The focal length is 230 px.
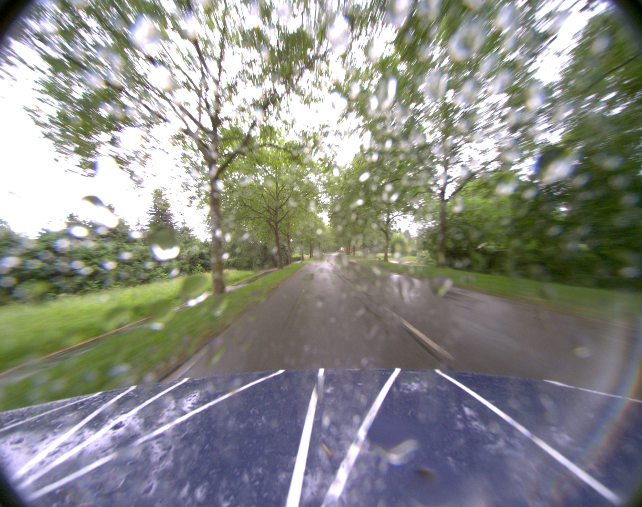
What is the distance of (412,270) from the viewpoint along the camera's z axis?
49.6 feet

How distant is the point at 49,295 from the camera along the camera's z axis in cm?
1630

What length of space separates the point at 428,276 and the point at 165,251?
31.0 meters

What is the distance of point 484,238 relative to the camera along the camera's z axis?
21494 millimetres

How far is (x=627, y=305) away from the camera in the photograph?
540 cm

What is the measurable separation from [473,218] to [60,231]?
37.8 metres

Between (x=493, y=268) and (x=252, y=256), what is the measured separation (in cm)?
4071

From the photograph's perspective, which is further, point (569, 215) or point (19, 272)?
point (19, 272)

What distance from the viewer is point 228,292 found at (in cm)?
1108

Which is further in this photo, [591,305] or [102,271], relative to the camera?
[102,271]

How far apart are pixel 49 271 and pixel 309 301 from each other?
21748 mm

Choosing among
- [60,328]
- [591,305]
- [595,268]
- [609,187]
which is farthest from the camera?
[595,268]

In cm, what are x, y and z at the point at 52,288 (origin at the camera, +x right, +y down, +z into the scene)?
(-1986, 237, 1662)

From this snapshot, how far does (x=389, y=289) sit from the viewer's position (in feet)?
31.8

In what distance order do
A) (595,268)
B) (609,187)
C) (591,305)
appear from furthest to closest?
(595,268)
(609,187)
(591,305)

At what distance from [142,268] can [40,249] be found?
7893 mm

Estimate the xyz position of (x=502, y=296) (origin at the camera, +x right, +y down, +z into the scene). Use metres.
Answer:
(5.59, 1.25, 7.01)

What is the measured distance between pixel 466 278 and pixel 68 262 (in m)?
28.1

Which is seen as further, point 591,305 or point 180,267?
point 180,267

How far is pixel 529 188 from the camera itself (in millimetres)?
16157

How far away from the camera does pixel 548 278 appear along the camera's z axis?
14.4m

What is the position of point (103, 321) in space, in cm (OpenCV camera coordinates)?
(-1037, 310, 1067)

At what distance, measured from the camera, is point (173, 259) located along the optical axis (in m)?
29.4
